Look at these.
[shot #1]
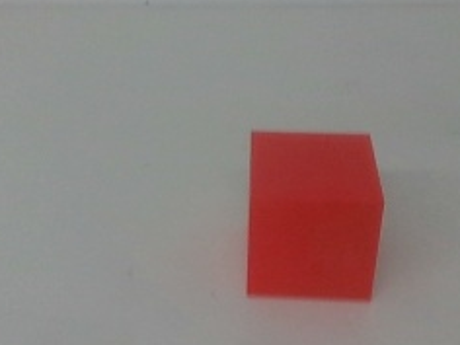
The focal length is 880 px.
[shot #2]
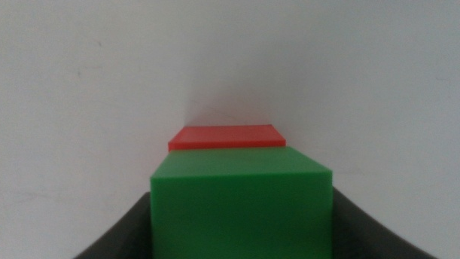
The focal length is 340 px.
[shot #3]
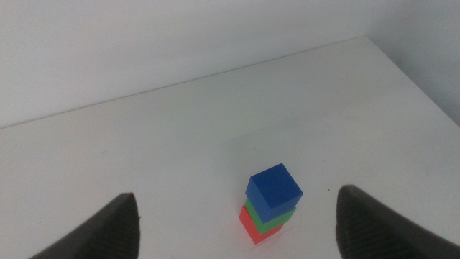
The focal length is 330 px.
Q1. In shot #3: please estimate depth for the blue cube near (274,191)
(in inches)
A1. 16.4

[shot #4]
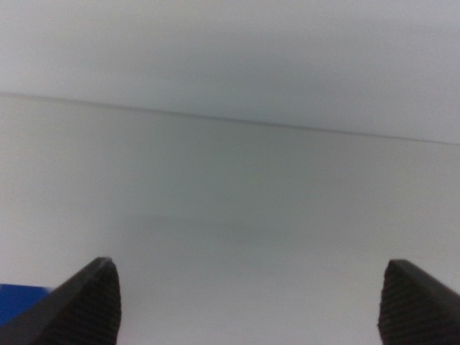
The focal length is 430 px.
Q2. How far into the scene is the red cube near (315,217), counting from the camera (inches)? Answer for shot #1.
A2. 13.7

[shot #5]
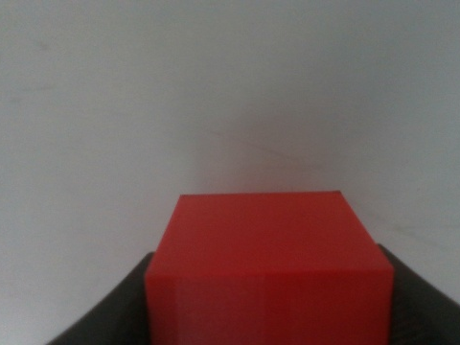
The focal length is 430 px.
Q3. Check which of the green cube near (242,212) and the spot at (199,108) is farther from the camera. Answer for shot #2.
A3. spot at (199,108)

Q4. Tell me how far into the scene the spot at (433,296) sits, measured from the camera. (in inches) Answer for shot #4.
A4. 3.7

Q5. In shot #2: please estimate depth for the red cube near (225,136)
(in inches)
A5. 6.4

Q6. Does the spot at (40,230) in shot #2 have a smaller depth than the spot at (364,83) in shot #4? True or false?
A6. True

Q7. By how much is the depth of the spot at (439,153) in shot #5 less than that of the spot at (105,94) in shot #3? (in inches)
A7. 19.8

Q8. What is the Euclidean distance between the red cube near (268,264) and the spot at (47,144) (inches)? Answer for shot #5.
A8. 3.7

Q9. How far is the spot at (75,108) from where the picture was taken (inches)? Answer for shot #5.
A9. 5.7

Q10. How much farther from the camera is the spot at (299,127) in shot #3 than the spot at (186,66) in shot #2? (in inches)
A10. 20.2

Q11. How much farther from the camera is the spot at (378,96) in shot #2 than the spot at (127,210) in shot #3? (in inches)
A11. 3.3

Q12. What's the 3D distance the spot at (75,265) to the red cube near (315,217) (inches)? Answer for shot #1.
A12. 4.4

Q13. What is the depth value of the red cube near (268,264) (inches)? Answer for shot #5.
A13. 3.7

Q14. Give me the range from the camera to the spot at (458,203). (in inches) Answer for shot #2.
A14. 7.8

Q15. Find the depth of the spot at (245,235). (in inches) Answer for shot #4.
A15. 22.1

